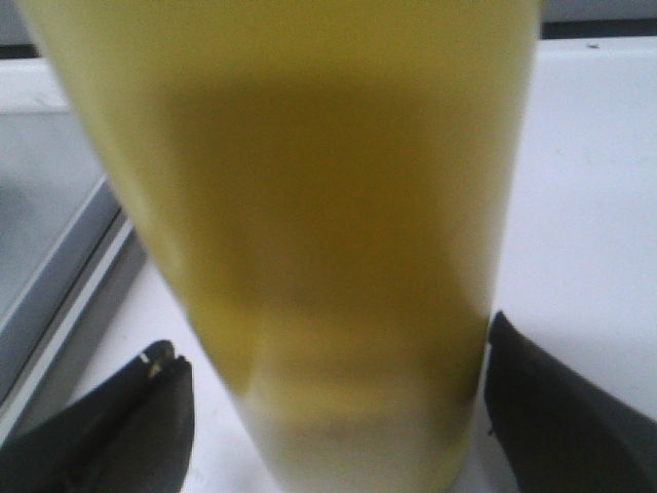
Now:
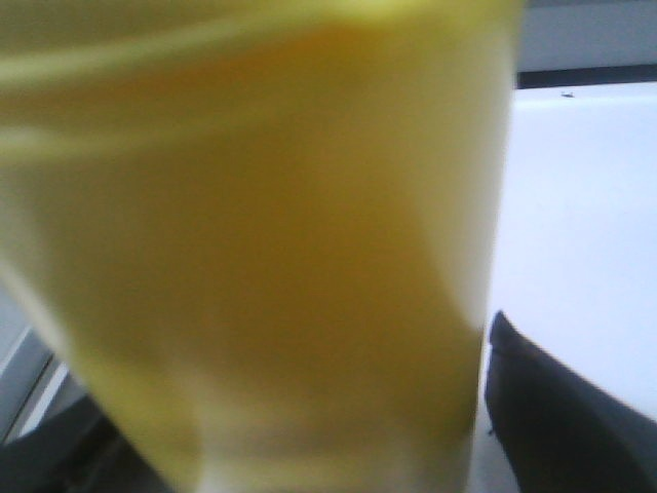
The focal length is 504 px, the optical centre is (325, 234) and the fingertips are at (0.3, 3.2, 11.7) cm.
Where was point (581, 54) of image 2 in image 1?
[608, 5]
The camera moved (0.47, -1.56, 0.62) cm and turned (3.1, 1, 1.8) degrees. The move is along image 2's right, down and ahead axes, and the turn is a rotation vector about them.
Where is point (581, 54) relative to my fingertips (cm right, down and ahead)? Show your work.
In image 1: (608, 5)
Lens distortion: small
Without the rotation = (608, 5) rotated by (-3.1, -1, -1.8) degrees = (584, 31)
Disparity in y = 31 - 54 = -23 px
Pixels from centre = 31 - 234 = -203 px
Depth = (focal length * move down - pixels from centre * move ahead) / disparity = (504 * (-1.56) - (-203) * 0.62) / (-23) = (-786.24 - (-125.86)) / (-23) = -660.38 / (-23) = 28.7 cm
Right of the camera: about 14.4 cm
Down from the camera: about -10.1 cm
Offset = (right, down, depth) - fingertips = (14.4, -10.1, 28.7) - (0.3, 3.2, 11.7) = (14.1, -13.3, 17.0) cm
Would closing now pinch that exact spot? no
